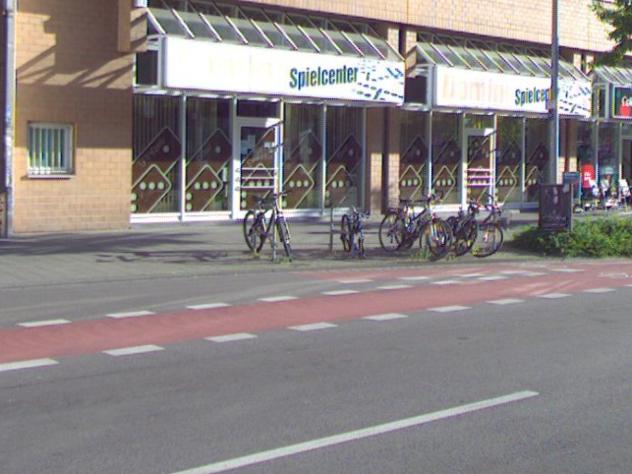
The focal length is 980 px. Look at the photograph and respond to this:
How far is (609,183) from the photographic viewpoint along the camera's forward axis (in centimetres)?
3060

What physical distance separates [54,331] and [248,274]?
16.6 feet

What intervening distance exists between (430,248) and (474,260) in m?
1.28

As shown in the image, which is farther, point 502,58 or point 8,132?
point 502,58

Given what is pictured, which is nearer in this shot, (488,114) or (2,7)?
(2,7)

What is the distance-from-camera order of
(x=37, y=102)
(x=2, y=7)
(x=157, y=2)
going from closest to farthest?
1. (x=2, y=7)
2. (x=37, y=102)
3. (x=157, y=2)

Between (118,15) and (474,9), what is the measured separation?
1015cm

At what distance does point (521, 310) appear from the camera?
10.6 m

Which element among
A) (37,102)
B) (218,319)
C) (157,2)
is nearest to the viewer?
(218,319)

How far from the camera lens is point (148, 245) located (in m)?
16.7

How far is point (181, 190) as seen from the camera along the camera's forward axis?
20854mm

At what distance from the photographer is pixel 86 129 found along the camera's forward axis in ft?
62.7

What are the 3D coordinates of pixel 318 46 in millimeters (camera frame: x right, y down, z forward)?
(57, -4042, 21255)

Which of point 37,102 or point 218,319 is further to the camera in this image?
point 37,102

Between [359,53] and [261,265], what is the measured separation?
27.8 ft

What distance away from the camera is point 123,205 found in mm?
19723

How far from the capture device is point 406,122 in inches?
997

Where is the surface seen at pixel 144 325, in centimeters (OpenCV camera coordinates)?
(-163, 80, 937)

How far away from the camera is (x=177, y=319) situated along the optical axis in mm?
9733

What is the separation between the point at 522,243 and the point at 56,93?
9.38 metres

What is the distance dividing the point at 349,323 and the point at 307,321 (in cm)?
42

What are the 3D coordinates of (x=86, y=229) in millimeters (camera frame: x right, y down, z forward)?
(-4408, -155, 18818)

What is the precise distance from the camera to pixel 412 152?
25479mm
